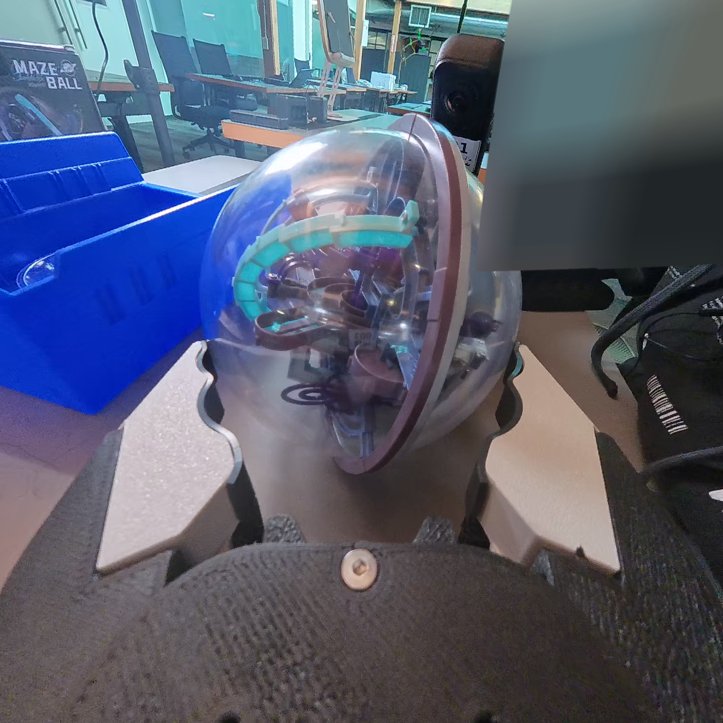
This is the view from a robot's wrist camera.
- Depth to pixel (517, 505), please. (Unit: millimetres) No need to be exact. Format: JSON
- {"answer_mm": 64}
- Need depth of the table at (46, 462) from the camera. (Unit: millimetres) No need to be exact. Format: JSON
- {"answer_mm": 171}
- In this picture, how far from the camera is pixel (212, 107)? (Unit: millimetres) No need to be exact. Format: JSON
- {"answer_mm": 3271}
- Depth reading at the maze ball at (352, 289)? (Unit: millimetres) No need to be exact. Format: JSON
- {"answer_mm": 103}
